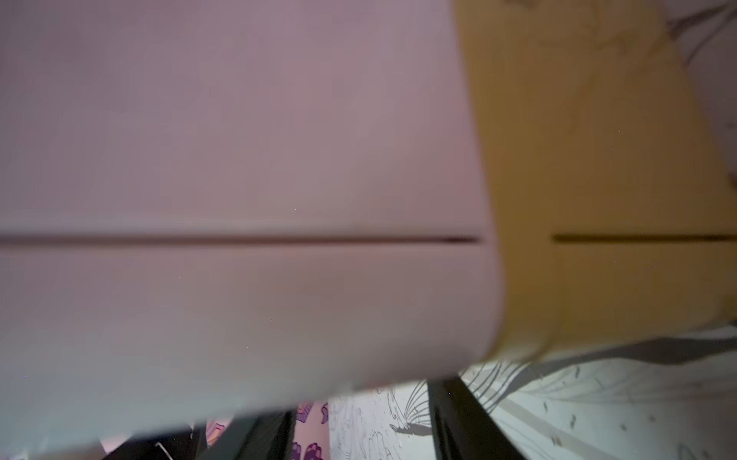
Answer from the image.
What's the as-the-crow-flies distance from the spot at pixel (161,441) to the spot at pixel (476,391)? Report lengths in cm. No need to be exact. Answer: Roughly 30cm.
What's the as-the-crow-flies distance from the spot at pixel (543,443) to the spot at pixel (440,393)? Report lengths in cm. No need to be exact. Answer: Roughly 7cm.
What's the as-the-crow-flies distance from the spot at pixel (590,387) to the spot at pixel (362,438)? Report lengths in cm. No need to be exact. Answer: Roughly 33cm.
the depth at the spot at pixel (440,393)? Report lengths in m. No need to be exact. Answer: Roughly 0.08m.
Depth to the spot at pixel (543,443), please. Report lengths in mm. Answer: Roughly 108mm.
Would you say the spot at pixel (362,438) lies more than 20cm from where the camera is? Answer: Yes.
